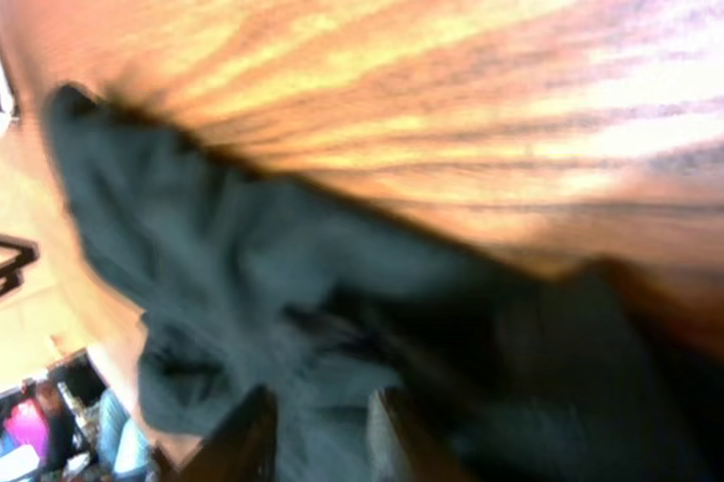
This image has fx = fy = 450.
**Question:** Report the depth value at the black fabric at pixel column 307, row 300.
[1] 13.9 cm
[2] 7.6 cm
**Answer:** [1] 13.9 cm

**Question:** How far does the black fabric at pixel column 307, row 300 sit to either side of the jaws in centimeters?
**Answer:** left: 0.5 cm

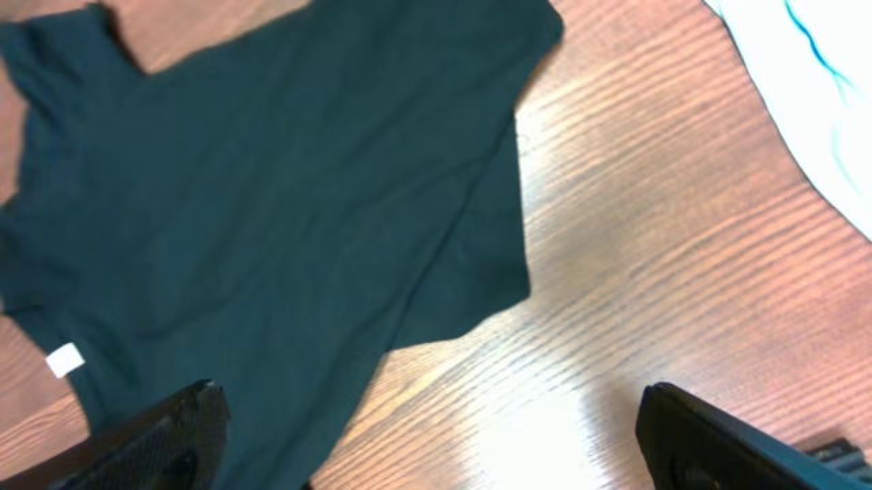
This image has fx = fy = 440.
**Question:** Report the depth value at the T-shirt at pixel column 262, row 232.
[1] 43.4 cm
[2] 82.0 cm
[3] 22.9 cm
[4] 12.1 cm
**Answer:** [1] 43.4 cm

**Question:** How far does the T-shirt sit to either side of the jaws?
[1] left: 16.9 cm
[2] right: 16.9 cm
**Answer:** [1] left: 16.9 cm

